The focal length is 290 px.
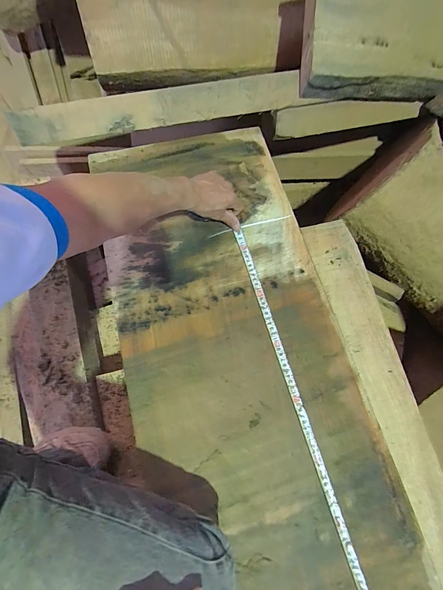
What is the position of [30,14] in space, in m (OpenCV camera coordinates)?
(-0.722, -1.061, 1.095)

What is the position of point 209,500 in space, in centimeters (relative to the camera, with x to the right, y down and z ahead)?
(-2.0, 34.3, 48.3)

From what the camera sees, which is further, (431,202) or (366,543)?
(431,202)

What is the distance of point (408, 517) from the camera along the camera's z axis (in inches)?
18.61

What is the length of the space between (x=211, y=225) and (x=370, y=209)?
0.385 m

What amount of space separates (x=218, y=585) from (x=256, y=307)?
0.382 metres

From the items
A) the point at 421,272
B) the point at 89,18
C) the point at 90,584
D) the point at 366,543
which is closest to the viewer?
the point at 90,584

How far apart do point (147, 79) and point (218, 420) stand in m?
0.764

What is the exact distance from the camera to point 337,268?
61.4 cm

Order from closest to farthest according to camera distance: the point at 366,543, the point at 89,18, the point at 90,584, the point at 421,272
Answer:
the point at 90,584
the point at 366,543
the point at 89,18
the point at 421,272

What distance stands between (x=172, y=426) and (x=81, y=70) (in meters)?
1.565

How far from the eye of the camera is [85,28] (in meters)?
0.584

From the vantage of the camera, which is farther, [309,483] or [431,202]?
[431,202]

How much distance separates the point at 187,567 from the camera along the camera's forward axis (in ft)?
1.085

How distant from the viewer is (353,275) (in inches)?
24.00

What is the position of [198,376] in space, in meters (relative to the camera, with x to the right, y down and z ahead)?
(-0.041, 0.144, 0.516)

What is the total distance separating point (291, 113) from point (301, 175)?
0.941 feet

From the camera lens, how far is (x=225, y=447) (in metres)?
0.488

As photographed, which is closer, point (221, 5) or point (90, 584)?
point (90, 584)

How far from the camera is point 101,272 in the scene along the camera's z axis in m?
1.138

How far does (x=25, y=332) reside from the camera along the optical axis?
1.177 metres

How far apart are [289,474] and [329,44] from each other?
2.543ft

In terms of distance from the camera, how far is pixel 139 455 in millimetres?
687
